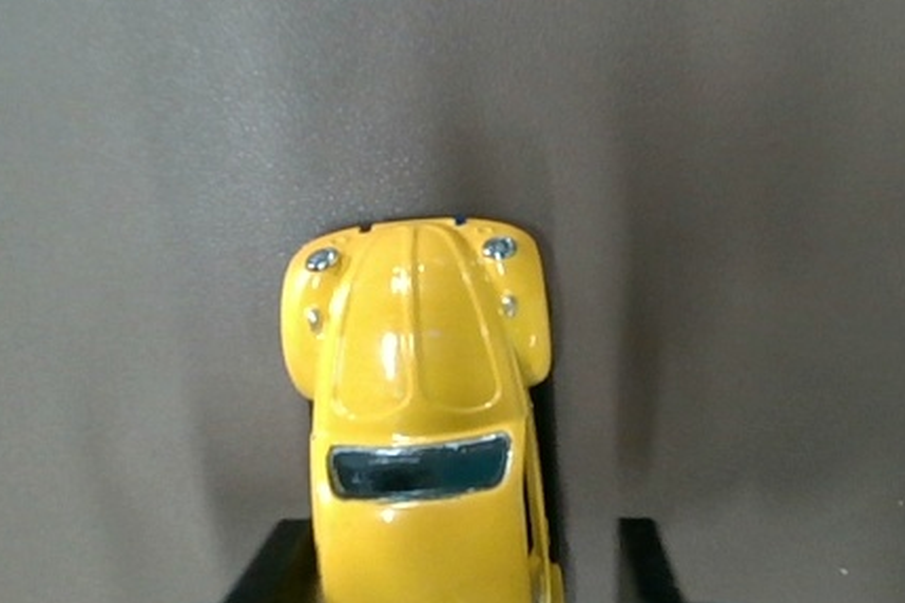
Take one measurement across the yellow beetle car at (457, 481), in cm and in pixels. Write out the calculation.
Real size ≈ 3.8 cm
Opposite edges: (312, 490), (542, 477)
Size in the image = √((542 − 312)² + (490 − 477)²) = 230 px
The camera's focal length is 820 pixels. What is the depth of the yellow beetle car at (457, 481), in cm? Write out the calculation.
Distance from the camera = focal length × real size / size in the image = 820 × 3.8 / 230 = 13.5 cm
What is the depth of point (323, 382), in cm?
13.5
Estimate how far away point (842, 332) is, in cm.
16.1
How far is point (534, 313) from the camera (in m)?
0.143
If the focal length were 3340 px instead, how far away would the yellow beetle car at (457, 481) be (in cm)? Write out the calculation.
Distance from the camera = focal length × real size / size in the image = 3340 × 3.8 / 230 = 55.2 cm
